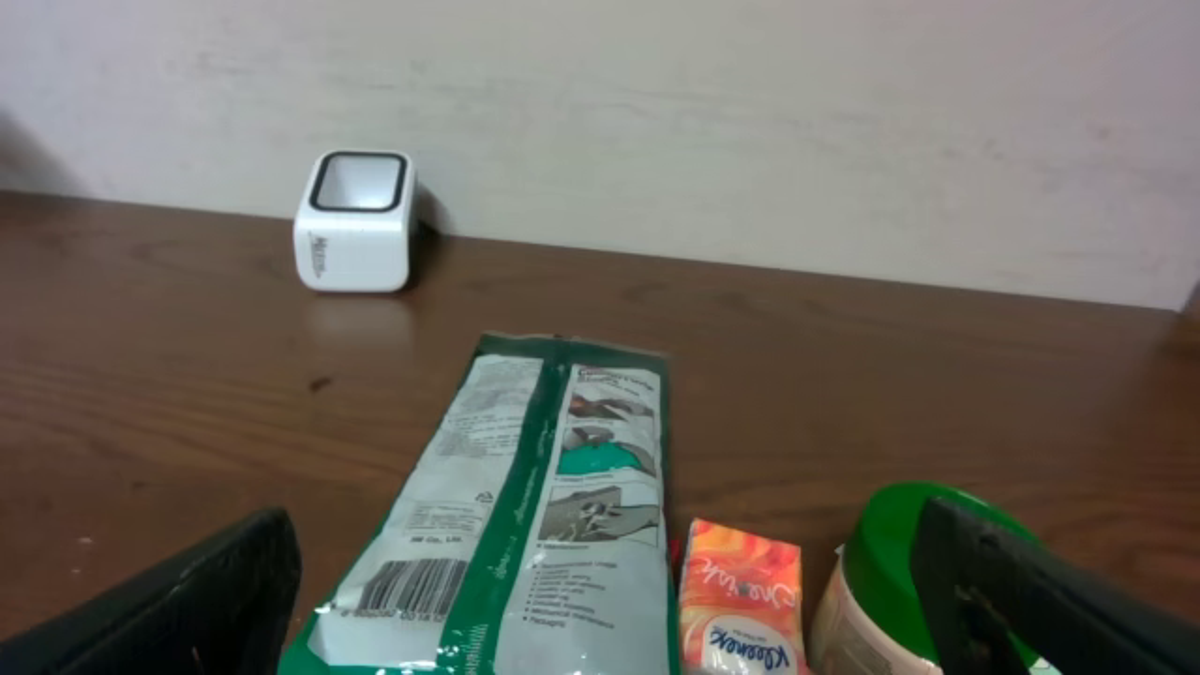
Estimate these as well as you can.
Question: the white scanner at 353,222 how wide
Measure in cm.
Answer: About 9.2 cm

Question: Distance of the packet at 535,497 from the lens? Measure in cm.
Answer: About 28.5 cm

